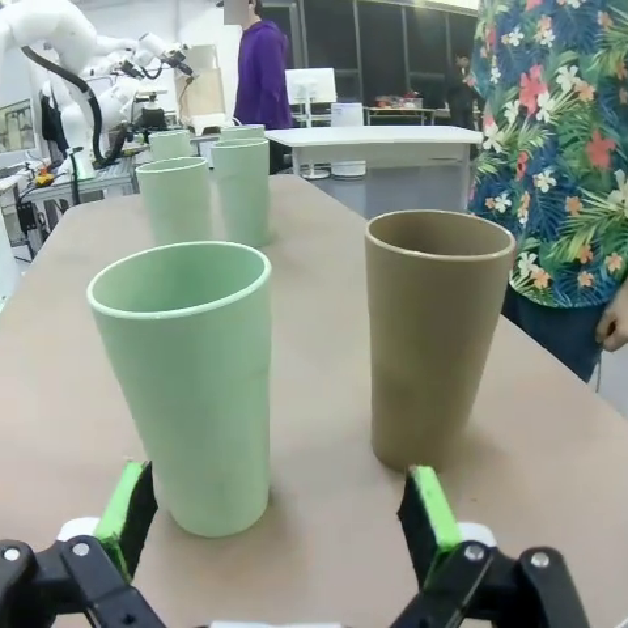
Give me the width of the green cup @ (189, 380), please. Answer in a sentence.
I'd put it at 73 millimetres.
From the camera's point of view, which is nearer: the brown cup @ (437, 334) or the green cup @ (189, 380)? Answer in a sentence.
It's the green cup.
